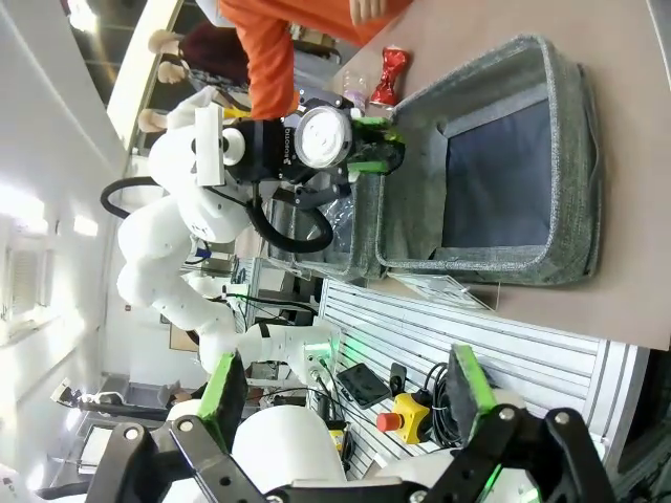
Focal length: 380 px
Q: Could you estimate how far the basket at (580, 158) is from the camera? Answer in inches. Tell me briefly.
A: 11 in or so.
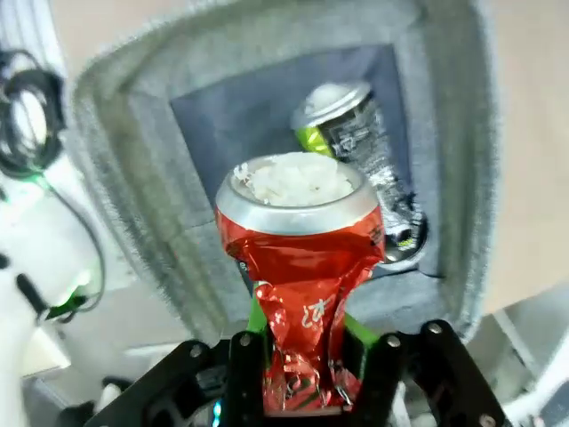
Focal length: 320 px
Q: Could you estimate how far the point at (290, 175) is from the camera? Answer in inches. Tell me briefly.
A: 5 in or so.
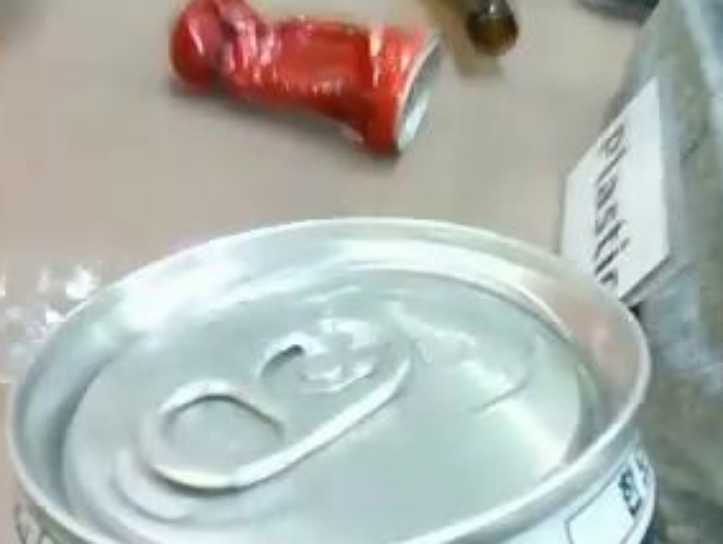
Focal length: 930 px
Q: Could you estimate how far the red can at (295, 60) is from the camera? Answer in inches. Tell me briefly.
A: 17 in or so.
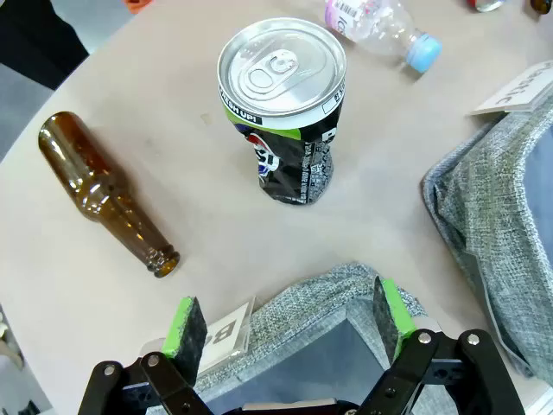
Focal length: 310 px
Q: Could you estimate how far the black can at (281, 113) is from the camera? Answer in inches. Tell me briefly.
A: 5 in or so.
